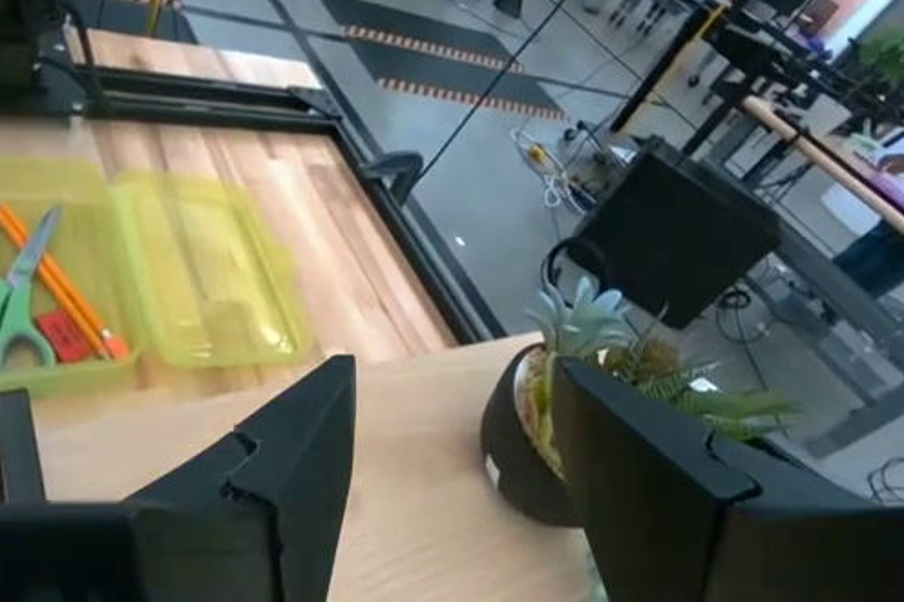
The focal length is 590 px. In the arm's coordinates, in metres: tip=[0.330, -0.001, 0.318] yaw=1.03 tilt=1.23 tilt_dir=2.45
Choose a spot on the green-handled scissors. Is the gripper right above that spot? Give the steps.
Green-handled scissors: at (0, 316)
Spot straight below the gripper: below the image
Gap right in the image ≈ -0.193 m
Gap up in the image ≈ 0.225 m
Image right, in the arm's axes = (cos(yaw), sin(yaw)) = (cos(1.03), sin(1.03)) = (0.515, 0.857)
Image up, in the arm's axes = (-sin(yaw), cos(yaw)) = (-0.857, 0.515)
Move = gap right * image right + gap up * image up = -0.193 * (0.515, 0.857) + 0.225 * (-0.857, 0.515) = (-0.292, -0.050) m
New position = tip + move = (0.330, -0.001) + (-0.292, -0.050) = (0.038, -0.051) m
Length of the move = sqrt((-0.292)^2 + (-0.050)^2) = 0.296 m
Lined up (within 0.02 m)? 0.296 >= 0.02, so no
